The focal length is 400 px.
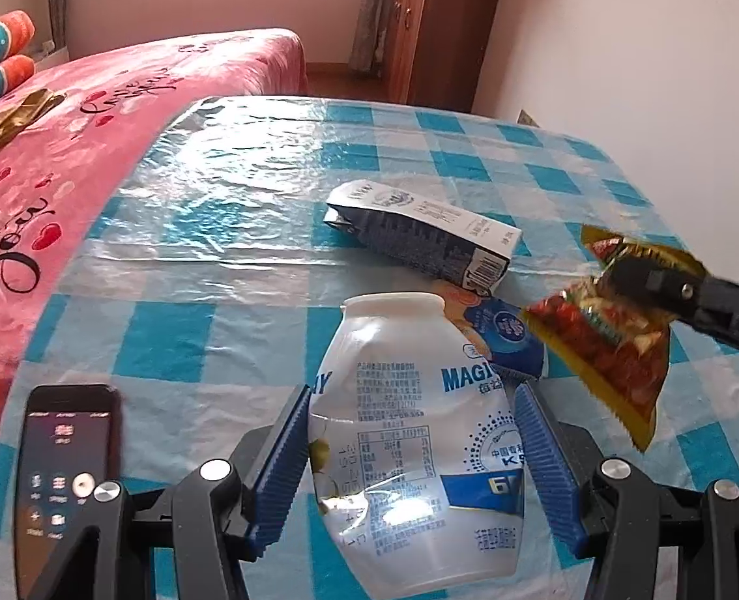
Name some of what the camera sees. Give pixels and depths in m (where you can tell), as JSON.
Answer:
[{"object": "blue checked tablecloth", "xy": [227, 230], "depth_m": 0.279}, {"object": "crushed clear plastic bottle", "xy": [416, 451]}, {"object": "wrapper", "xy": [612, 334], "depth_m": 0.142}, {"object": "wooden cabinet", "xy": [442, 28], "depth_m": 1.334}, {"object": "phone", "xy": [64, 464]}, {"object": "pink bed", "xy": [19, 178]}]

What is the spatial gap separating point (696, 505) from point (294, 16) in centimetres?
282.2

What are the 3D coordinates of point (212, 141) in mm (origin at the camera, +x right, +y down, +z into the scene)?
(-168, -162, 371)

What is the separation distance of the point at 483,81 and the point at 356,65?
1205 mm

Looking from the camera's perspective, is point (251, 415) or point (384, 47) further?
point (384, 47)

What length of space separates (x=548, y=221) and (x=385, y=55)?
220.6 centimetres

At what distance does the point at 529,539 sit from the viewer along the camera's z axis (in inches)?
6.06

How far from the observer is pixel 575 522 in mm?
62

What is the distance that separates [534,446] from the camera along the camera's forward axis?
9.4 centimetres

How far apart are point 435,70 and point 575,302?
165.1 centimetres

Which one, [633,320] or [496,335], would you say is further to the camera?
[496,335]

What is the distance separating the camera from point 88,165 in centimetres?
53.4

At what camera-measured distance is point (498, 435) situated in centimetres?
10.5

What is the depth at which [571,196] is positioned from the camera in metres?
0.378

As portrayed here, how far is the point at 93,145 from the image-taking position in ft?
1.921

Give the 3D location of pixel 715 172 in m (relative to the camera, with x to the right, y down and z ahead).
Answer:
(0.600, -0.226, 0.479)

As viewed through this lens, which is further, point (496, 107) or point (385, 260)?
point (496, 107)

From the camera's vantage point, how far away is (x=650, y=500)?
58mm
